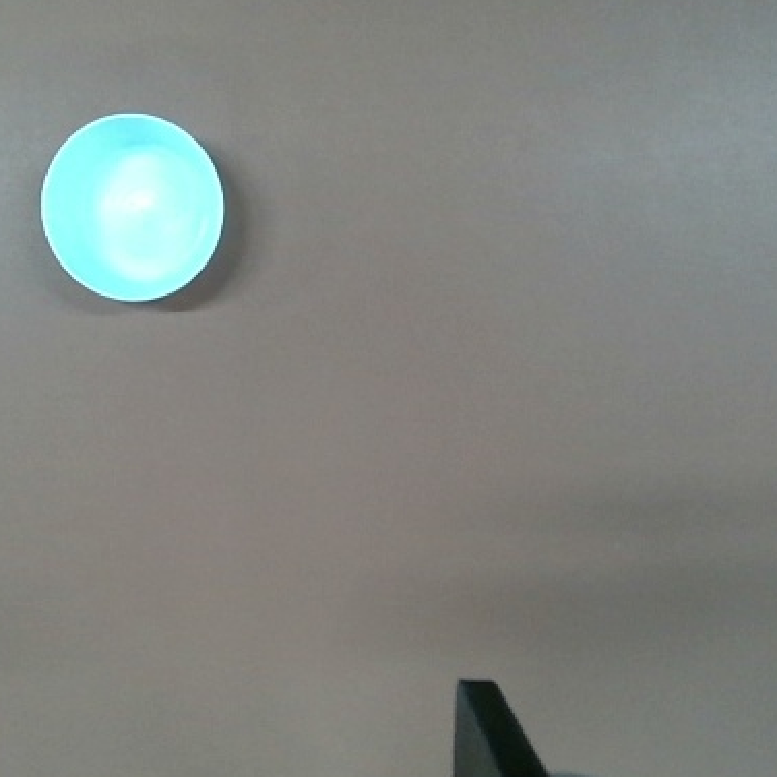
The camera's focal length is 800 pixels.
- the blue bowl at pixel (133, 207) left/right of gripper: Left
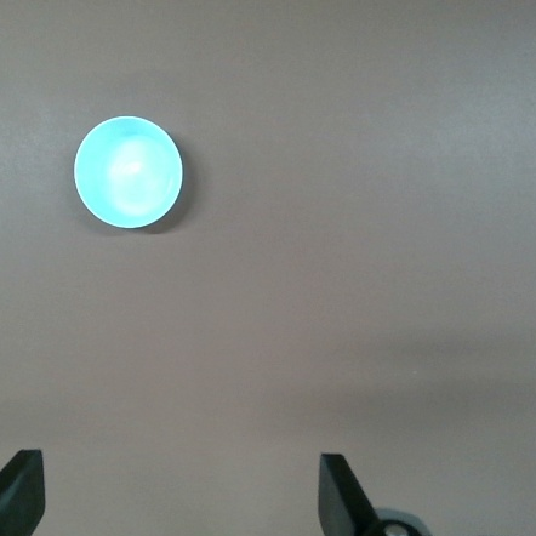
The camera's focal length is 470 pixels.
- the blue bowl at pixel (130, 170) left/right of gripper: Left
